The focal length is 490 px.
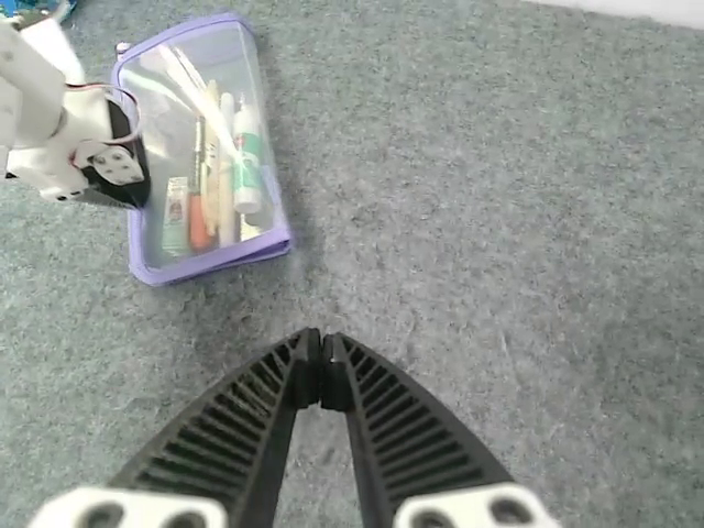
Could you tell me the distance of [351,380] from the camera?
0.111 meters

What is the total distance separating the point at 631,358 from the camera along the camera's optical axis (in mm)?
301

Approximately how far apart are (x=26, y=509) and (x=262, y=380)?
0.308 metres

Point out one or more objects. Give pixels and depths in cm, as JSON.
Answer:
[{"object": "pouch", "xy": [237, 66], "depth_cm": 41.8}]

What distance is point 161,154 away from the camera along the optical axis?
40.3 cm

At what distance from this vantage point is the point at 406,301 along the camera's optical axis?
333 millimetres

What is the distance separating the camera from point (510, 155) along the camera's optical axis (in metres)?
0.364

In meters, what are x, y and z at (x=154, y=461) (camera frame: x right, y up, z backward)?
(-0.035, -0.033, -0.083)

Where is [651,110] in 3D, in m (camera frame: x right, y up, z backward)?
(0.211, 0.112, -0.362)

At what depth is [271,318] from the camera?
13.42 inches

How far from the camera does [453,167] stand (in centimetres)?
36.7

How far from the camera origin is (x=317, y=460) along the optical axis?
0.993 ft

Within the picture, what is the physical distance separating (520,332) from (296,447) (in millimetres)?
158

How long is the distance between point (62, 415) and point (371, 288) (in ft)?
0.737

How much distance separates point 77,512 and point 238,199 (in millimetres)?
307

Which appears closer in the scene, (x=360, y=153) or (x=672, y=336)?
(x=672, y=336)

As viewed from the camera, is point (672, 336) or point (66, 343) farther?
point (66, 343)

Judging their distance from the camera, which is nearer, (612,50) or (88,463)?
(88,463)
